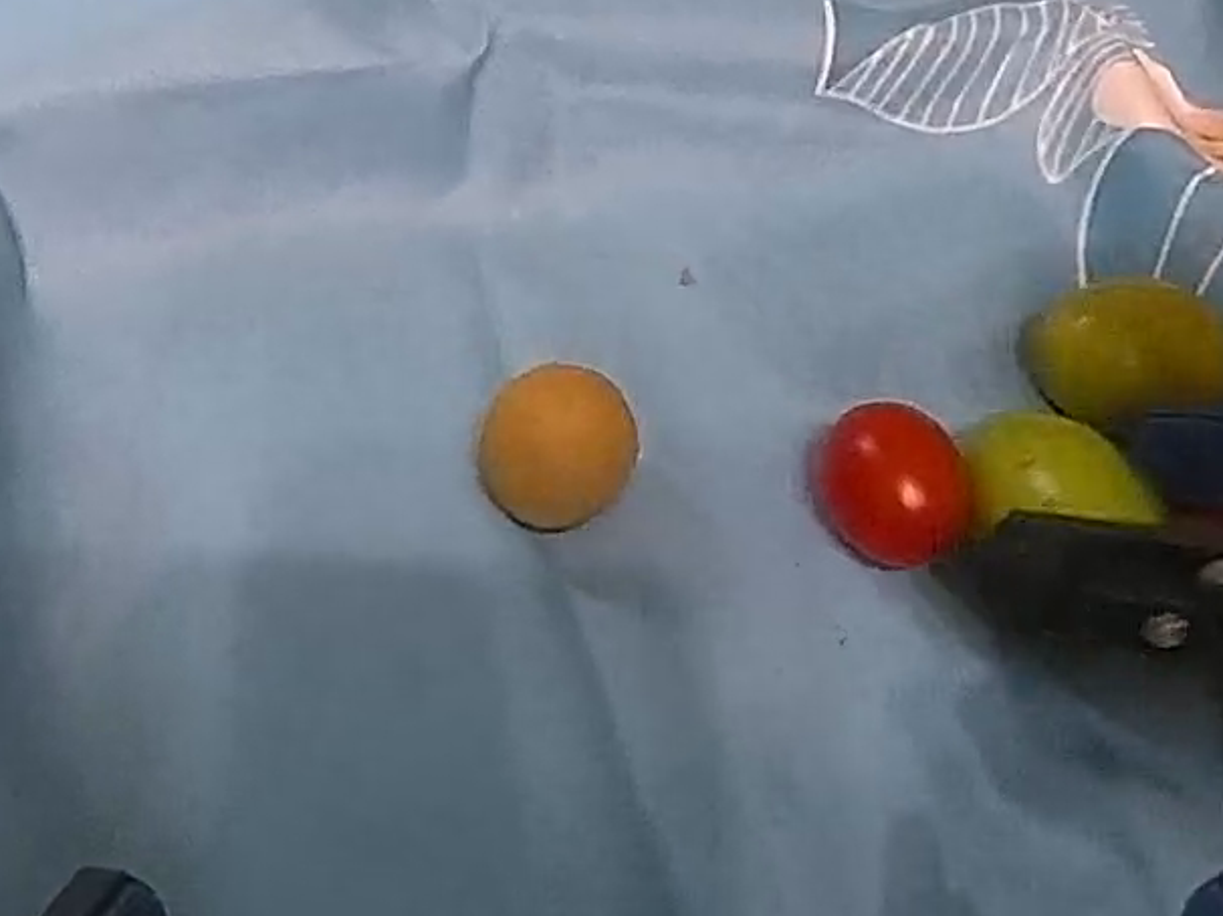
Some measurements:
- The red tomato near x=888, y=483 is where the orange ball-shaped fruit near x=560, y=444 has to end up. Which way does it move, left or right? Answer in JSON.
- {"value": "right"}
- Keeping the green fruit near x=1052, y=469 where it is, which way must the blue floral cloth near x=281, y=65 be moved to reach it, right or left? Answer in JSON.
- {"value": "right"}
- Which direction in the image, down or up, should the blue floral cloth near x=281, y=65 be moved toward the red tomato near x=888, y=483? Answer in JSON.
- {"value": "down"}
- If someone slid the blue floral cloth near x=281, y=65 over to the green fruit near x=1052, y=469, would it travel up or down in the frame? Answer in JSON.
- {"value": "down"}
